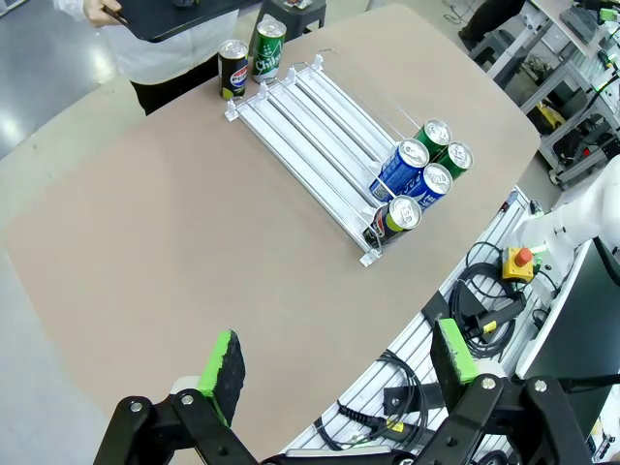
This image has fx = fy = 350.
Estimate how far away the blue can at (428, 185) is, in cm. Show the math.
Physical size ≈ 4.7 cm
Opposite edges: (418, 174), (440, 197)
Size in pixels = √((440 - 418)² + (197 - 174)²) = 32 px
Depth = focal length · physical size / size in pixels = 350 · 4.7 / 32 = 51.4 cm
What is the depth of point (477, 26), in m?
2.088
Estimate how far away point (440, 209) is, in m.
0.658
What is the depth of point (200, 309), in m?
0.511
